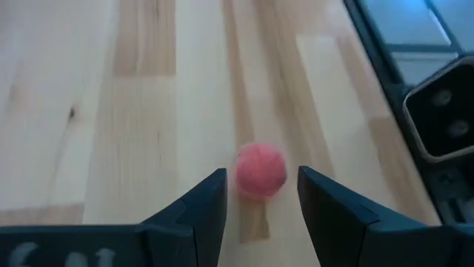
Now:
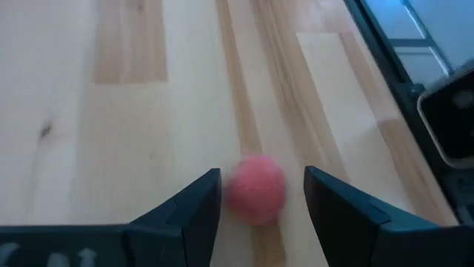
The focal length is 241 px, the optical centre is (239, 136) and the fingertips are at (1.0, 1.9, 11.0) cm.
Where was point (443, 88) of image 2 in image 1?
[426, 86]
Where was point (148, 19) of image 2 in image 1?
[162, 21]
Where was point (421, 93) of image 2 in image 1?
[408, 92]
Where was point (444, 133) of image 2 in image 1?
[426, 130]
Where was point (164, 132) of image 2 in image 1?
[169, 122]
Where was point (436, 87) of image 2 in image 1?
[422, 85]
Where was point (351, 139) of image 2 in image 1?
[340, 136]
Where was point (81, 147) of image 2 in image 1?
[99, 131]
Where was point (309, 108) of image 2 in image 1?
[302, 106]
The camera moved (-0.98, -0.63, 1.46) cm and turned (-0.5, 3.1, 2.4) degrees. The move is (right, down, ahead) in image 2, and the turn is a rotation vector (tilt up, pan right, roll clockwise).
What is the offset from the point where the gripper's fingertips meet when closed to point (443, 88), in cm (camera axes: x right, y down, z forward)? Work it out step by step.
In image 1: (426, 86)
Lens distortion: small
With the camera's turn undone = (426, 86) rotated by (0.5, -3.1, -2.4) degrees = (404, 79)
Disparity in x = 404 - 443 = -39 px
Pixels from centre = 404 - 239 = 165 px
Depth = (focal length · move right - pixels from centre · move ahead) / disparity = (241 · (-0.98) - 165 · 1.46) / (-39) = (-236.18 - 240.9) / (-39) = -477.08 / (-39) = 12.2 cm
Right of the camera ≈ 10.5 cm
Down from the camera ≈ -2.4 cm
Offset = (right, down, depth) - fingertips = (10.5, -2.4, 12.2) - (1.0, 1.9, 11.0) = (9.5, -4.3, 1.2) cm
Is that point where the fingertips would close? no
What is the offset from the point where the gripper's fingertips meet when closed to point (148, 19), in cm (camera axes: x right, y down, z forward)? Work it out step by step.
In image 1: (162, 21)
Lens distortion: small
With the camera's turn undone = (162, 21) rotated by (0.5, -3.1, -2.4) degrees = (142, 20)
Disparity in x = 142 - 148 = -6 px, too small to triangulate
Depth ≈ 15.2 cm
Right of the camera = (x - centre x) · depth / focal length = (148 - 239) · 15.2 / 241 = -5.7 cm
Down from the camera = (y - centre y) · depth / focal length = (19 - 136) · 15.2 / 241 = -7.4 cm
Offset = (right, down, depth) - fingertips = (-5.7, -7.4, 15.2) - (1.0, 1.9, 11.0) = (-6.7, -9.3, 4.2) cm
Is that point where the fingertips would close? no
